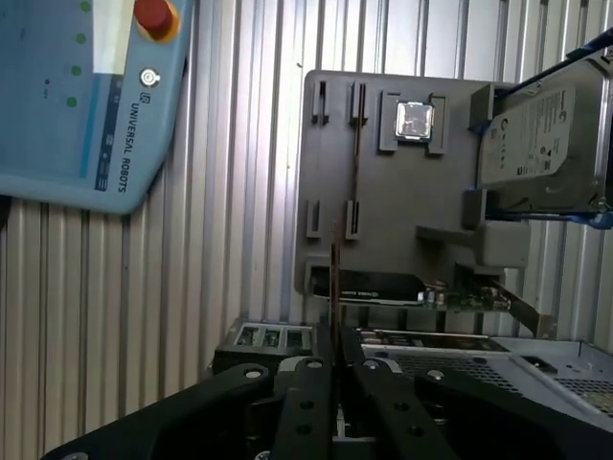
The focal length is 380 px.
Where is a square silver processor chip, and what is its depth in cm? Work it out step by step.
Pixel: (414, 115)
Opposite edges: (412, 140), (415, 101)
Span in pixels = √((415 − 412)² + (140 − 101)²) = 39 px
Actual span ≈ 3.6 cm
Depth = focal length × actual span / span in pixels = 380 × 3.6 / 39 = 35.1 cm
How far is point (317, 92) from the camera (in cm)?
34.3
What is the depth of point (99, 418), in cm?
38.2
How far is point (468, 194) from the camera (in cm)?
35.9
